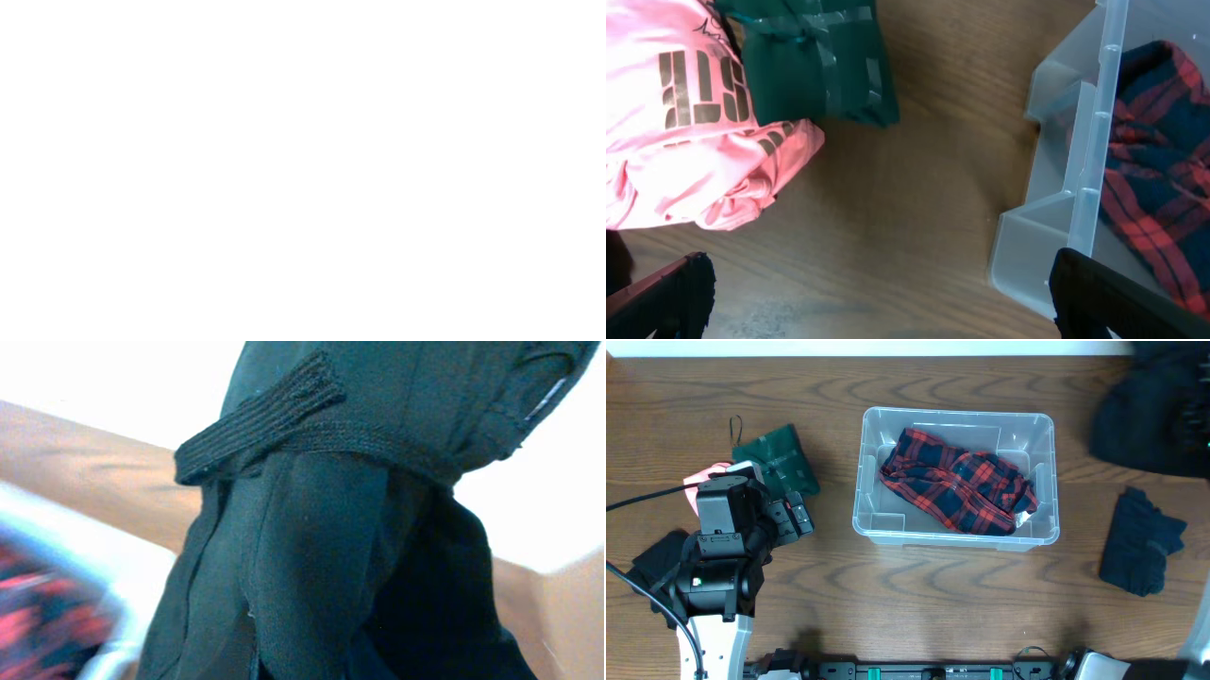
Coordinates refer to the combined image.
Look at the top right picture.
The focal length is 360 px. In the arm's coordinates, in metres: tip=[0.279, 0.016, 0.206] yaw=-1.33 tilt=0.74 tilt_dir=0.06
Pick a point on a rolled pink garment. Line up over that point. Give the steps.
Rolled pink garment: at (666, 109)
Going straight down, the gripper lands at: (831, 249)
Gap right in the image ≈ -0.131 m
Gap up in the image ≈ 0.101 m
Image right, in the arm's axes = (cos(yaw), sin(yaw)) = (cos(-1.33), sin(-1.33)) = (0.238, -0.971)
Image up, in the arm's axes = (-sin(yaw), cos(yaw)) = (0.971, 0.238)
Move = gap right × image right + gap up × image up = -0.131 × (0.238, -0.971) + 0.101 × (0.971, 0.238) = (0.067, 0.151) m
New position = tip + move = (0.279, 0.016) + (0.067, 0.151) = (0.346, 0.167) m
Length of the move = √(0.067² + 0.151²) = 0.165 m
Lined up to begin with (within 0.02 m)? 0.165 ≥ 0.02, so no
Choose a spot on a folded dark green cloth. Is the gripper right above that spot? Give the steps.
Folded dark green cloth: at (813, 40)
Going straight down, the gripper lands at: (831, 249)
Gap right in the image ≈ -0.026 m
Gap up in the image ≈ 0.168 m
Image right, in the arm's axes = (cos(yaw), sin(yaw)) = (cos(-1.33), sin(-1.33)) = (0.238, -0.971)
Image up, in the arm's axes = (-sin(yaw), cos(yaw)) = (0.971, 0.238)
Move = gap right × image right + gap up × image up = -0.026 × (0.238, -0.971) + 0.168 × (0.971, 0.238) = (0.157, 0.065) m
New position = tip + move = (0.279, 0.016) + (0.157, 0.065) = (0.436, 0.081) m
Length of the move = √(0.157² + 0.065²) = 0.170 m
Lined up (within 0.02 m)? 0.170 ≥ 0.02, so no
